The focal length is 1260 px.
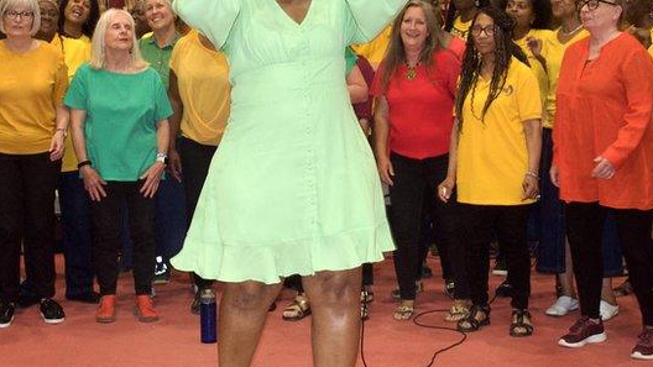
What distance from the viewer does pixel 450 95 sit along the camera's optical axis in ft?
19.1

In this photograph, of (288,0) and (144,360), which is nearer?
(288,0)

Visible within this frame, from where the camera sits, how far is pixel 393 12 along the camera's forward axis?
129 inches

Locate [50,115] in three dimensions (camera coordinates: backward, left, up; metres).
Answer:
(-5.98, 1.33, 0.33)

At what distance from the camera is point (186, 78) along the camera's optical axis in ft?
19.9

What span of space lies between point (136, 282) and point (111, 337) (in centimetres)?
53

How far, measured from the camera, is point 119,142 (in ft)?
19.4

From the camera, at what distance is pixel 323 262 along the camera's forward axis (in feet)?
10.2

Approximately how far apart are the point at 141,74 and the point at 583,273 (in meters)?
2.23

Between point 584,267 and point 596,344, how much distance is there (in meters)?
0.34

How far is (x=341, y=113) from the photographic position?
3215 millimetres

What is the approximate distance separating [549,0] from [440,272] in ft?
5.45

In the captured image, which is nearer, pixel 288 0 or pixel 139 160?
pixel 288 0

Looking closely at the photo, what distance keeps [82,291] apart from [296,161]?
354 cm

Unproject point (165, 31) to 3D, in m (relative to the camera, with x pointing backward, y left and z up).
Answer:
(-6.61, 0.85, 0.80)

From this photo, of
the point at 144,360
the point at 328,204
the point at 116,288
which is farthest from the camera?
the point at 116,288

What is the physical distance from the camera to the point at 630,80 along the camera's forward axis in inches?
197

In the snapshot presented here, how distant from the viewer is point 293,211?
313cm

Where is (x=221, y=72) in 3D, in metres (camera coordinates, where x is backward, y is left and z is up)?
(-6.04, 0.50, 0.54)

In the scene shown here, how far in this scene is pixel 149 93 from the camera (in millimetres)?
5910

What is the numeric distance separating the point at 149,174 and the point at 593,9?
2193 millimetres

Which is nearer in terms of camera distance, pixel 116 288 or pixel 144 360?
pixel 144 360

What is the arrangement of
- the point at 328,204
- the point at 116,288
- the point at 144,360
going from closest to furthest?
the point at 328,204, the point at 144,360, the point at 116,288
